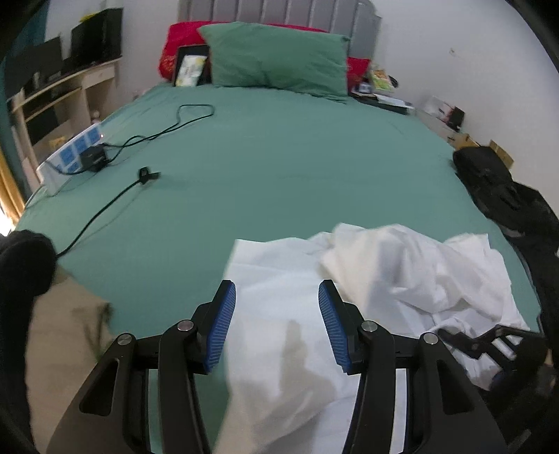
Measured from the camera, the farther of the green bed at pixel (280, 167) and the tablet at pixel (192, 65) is the tablet.
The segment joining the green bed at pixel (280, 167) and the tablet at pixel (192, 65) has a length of 36 in.
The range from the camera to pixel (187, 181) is 12 in.
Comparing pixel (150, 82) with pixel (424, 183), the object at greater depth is pixel (150, 82).
